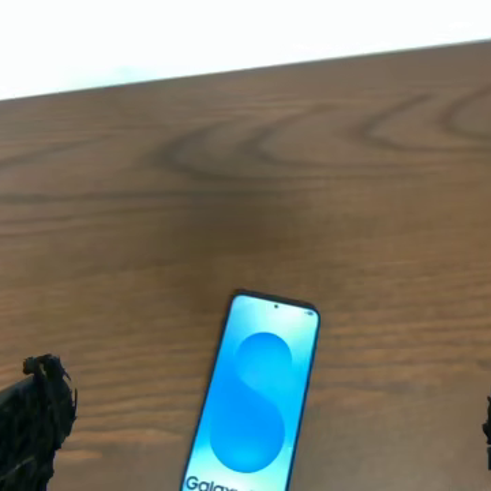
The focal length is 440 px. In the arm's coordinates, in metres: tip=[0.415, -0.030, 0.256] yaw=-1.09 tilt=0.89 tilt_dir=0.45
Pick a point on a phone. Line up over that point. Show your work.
Phone: pixel (242, 454)
Where the gripper would land: (263, 437)
Gap right in the picture ≈ -0.015 m
Gap up in the picture ≈ -0.012 m
Picture right, in the arm's axes = (cos(yaw), sin(yaw)) = (cos(-1.09), sin(-1.09)) = (0.462, -0.887)
Picture up, in the arm's axes = (-sin(yaw), cos(yaw)) = (0.887, 0.462)
Move = gap right · picture right + gap up · picture up = -0.015 · (0.462, -0.887) + (-0.012) · (0.887, 0.462) = (-0.018, 0.008) m
New position = tip + move = (0.415, -0.030) + (-0.018, 0.008) = (0.397, -0.022) m
Distance to move = √((-0.018)² + 0.008²) = 0.01970 m
Already lined up (within 0.02 m)? 0.01970 < 0.02, so yes
